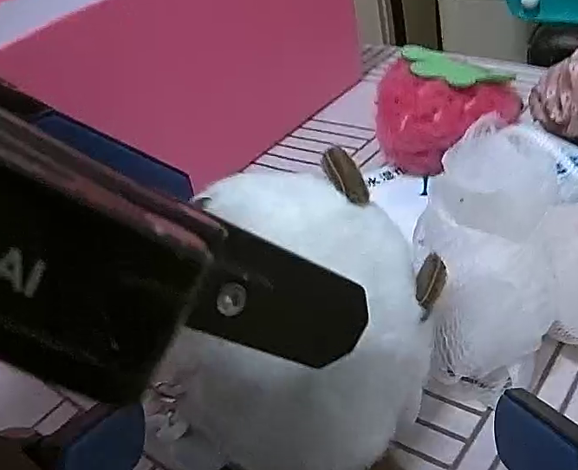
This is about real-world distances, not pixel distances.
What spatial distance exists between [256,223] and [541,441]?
0.260 feet

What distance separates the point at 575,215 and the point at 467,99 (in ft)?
0.284

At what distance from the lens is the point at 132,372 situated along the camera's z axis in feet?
0.239

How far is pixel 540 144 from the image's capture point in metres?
0.186

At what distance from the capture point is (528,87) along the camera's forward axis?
0.360m

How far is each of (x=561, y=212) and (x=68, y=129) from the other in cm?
14.1

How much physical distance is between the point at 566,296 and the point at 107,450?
128mm

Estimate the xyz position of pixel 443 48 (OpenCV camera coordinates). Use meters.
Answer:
(0.282, -0.346, 1.136)

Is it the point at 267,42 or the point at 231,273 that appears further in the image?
the point at 267,42

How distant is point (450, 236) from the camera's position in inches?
7.20

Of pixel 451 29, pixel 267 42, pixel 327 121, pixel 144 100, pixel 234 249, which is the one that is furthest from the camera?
pixel 451 29

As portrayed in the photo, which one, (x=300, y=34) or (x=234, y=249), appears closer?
(x=234, y=249)

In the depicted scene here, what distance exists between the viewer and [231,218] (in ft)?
0.504

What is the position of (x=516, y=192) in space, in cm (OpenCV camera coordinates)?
(6.5, -1.2, 17.6)

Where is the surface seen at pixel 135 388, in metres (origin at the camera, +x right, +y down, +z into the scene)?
(-0.018, 0.018, 0.074)

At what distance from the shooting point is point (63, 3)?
0.432 m

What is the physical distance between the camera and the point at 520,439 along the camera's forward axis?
11.8cm

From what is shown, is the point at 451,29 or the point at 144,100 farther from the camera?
the point at 451,29

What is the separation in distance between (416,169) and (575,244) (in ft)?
0.330

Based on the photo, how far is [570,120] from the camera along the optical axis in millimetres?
258

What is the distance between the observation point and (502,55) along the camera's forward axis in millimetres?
1078

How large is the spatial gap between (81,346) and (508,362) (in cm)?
13.6

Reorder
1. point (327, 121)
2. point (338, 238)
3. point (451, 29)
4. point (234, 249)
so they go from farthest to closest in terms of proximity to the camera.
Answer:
point (451, 29), point (327, 121), point (338, 238), point (234, 249)
